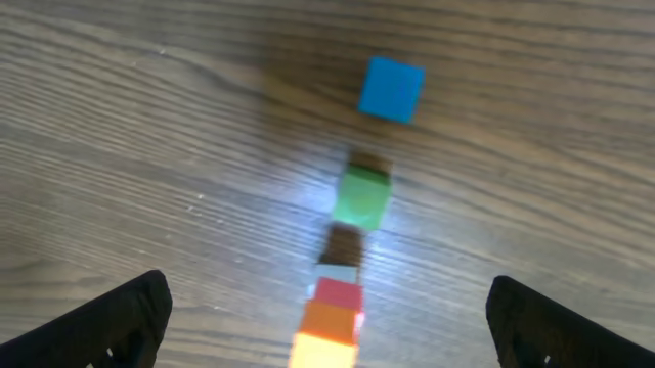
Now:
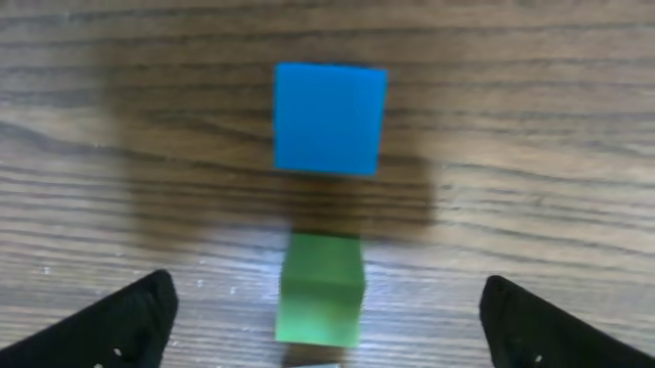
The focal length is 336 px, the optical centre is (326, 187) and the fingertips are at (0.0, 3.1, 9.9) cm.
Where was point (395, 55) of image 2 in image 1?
[430, 68]
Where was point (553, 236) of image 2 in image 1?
[510, 199]
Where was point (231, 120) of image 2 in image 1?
[331, 89]
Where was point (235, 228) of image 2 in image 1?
[315, 156]
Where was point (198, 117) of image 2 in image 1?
[311, 83]
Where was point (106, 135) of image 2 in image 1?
[256, 84]
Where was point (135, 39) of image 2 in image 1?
[287, 35]
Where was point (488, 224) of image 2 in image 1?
[469, 182]
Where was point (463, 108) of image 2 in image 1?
[462, 106]
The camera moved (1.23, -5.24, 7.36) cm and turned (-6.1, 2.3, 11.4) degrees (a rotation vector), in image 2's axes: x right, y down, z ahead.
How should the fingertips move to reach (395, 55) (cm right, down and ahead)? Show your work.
Same point in image 1: (430, 68)
Lens distortion: small
With the camera's turn undone = (430, 68) rotated by (6.1, -2.3, -11.4) degrees = (390, 10)
Disparity in y = 10 - 55 = -45 px
Pixels from centre = 10 - 187 = -177 px
Depth = (focal length · move down - pixels from centre · move ahead) / disparity = (336 · (-5.24) - (-177) · 7.36) / (-45) = (-1760.64 - (-1302.72)) / (-45) = -457.92 / (-45) = 10.2 cm
Right of the camera = (x - centre x) · depth / focal length = (395 - 326) · 10.2 / 336 = 2.1 cm
Down from the camera = (y - centre y) · depth / focal length = (55 - 187) · 10.2 / 336 = -4.0 cm
Offset = (right, down, depth) - fingertips = (2.1, -4.0, 10.2) - (0.0, 3.1, 9.9) = (2.1, -7.1, 0.3) cm
Between the fingers? no
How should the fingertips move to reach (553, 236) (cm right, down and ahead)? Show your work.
Same point in image 1: (510, 199)
Lens distortion: small
With the camera's turn undone = (510, 199) rotated by (6.1, -2.3, -11.4) degrees = (489, 129)
Disparity in y = 129 - 236 = -107 px
Pixels from centre = 129 - 187 = -58 px
Depth = (focal length · move down - pixels from centre · move ahead) / disparity = (336 · (-5.24) - (-58) · 7.36) / (-107) = (-1760.64 - (-426.88)) / (-107) = -1333.76 / (-107) = 12.5 cm
Right of the camera = (x - centre x) · depth / focal length = (553 - 326) · 12.5 / 336 = 8.4 cm
Down from the camera = (y - centre y) · depth / focal length = (236 - 187) · 12.5 / 336 = 1.8 cm
Offset = (right, down, depth) - fingertips = (8.4, 1.8, 12.5) - (0.0, 3.1, 9.9) = (8.4, -1.3, 2.6) cm
Between the fingers? no
